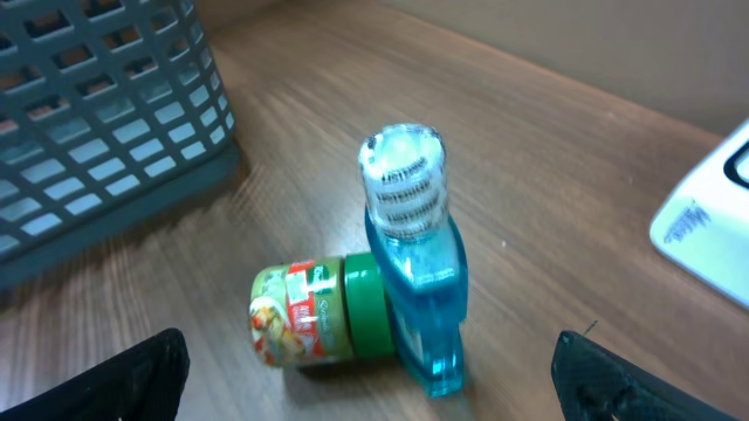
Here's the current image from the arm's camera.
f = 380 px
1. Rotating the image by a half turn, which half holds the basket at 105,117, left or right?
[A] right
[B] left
A
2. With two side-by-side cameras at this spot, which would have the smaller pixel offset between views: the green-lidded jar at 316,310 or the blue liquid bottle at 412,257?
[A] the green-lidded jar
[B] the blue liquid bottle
A
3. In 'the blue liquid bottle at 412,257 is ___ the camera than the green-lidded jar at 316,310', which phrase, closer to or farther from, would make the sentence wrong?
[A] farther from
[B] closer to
A
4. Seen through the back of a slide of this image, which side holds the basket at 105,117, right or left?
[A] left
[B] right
B
